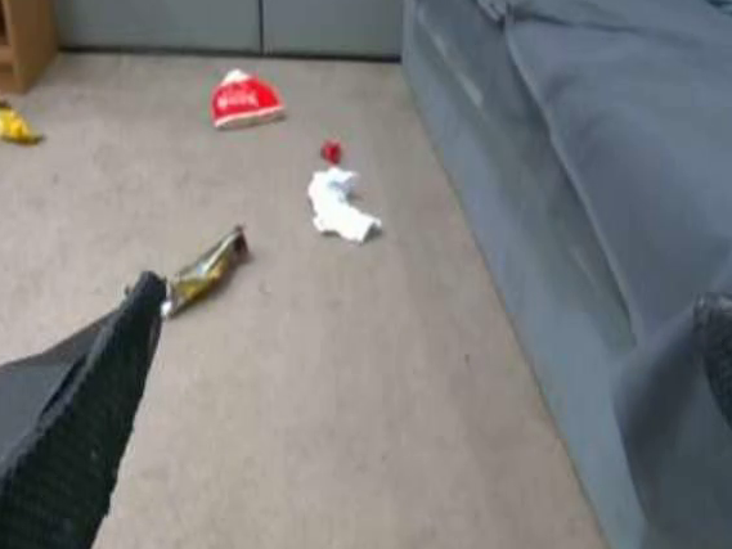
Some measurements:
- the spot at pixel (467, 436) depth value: 72.6 centimetres
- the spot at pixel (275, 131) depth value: 139.7 centimetres
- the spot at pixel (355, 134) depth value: 140.7 centimetres
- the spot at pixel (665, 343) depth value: 44.4 centimetres
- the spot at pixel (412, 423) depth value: 73.6 centimetres
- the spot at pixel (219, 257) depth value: 93.8 centimetres
